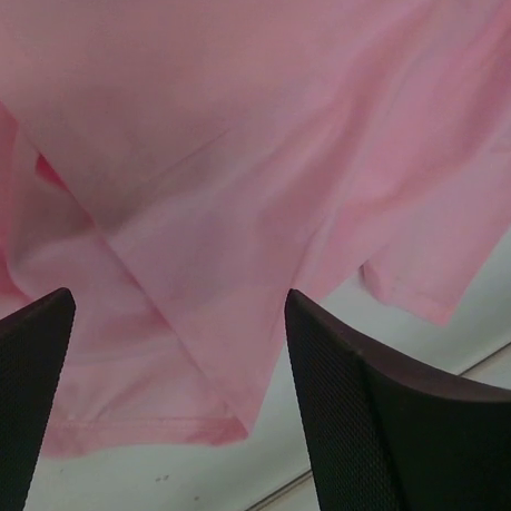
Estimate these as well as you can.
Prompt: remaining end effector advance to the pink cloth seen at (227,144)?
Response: 8.8 cm

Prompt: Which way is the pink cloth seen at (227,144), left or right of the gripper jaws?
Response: Right

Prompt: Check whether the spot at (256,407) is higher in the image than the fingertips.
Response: No

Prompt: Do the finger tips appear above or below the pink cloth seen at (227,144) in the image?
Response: Below

